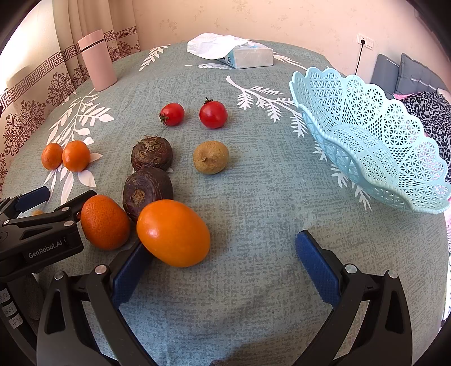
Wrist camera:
**Question:** Which way across the photo must the tissue box located at (254, 55) be dragged so that it reaches the light blue lattice basket located at (368, 135)? Answer right or left.
**Answer:** right

**Question:** Is the width of the brown fruit located at (210, 156) too great for fingers that open to 0.01 metres? True or false?
**Answer:** true

**Question:** Hey, can you tell me whether the tissue box located at (254, 55) is closer to the camera or farther from it than the orange located at (169, 229)?
**Answer:** farther

**Question:** Versus the brown fruit located at (210, 156), is the light blue lattice basket located at (368, 135) further right or further left in the image?
**Answer:** right

